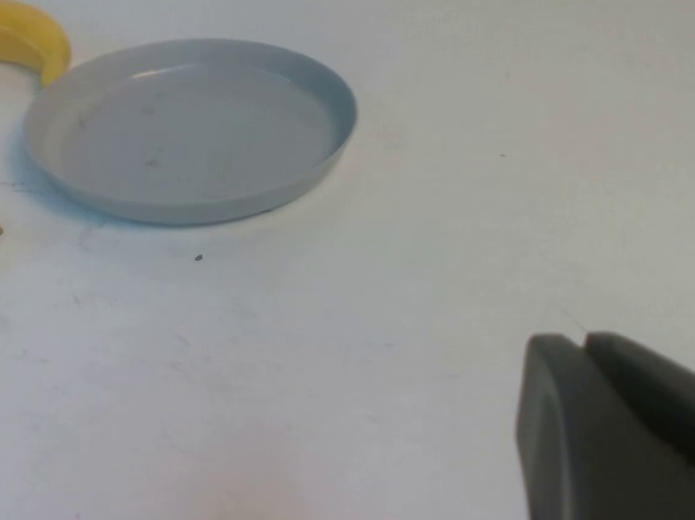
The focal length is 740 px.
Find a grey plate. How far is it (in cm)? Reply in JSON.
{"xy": [184, 132], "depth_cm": 46.0}
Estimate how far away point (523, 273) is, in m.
0.367
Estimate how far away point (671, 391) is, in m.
0.095
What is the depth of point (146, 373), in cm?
31.4
